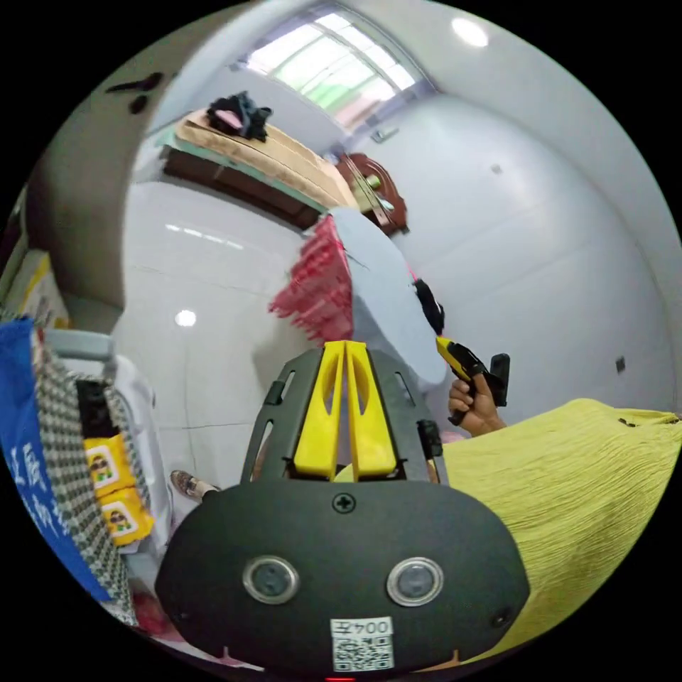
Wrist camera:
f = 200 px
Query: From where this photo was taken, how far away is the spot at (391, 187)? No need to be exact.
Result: The spot at (391, 187) sits about 83 inches away.
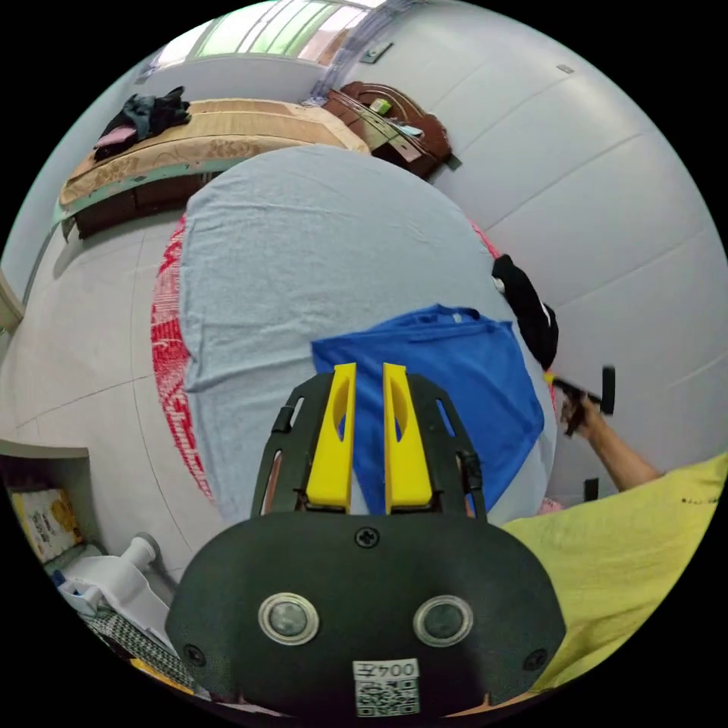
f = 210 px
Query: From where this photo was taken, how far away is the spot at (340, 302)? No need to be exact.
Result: The spot at (340, 302) sits about 11 inches away.
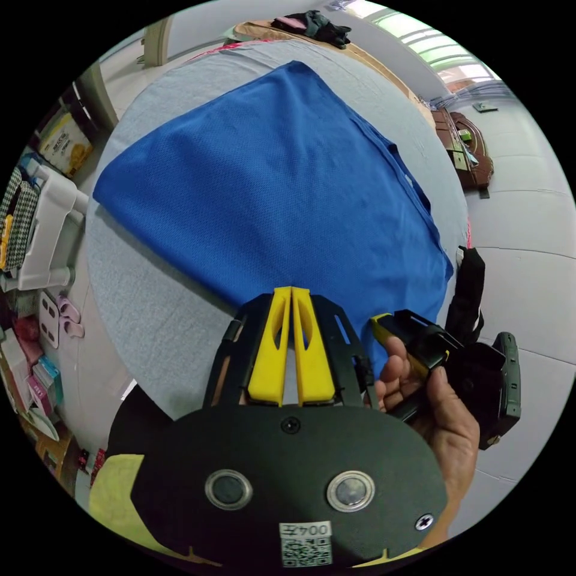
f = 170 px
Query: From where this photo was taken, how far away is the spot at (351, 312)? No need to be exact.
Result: The spot at (351, 312) sits about 8 inches away.
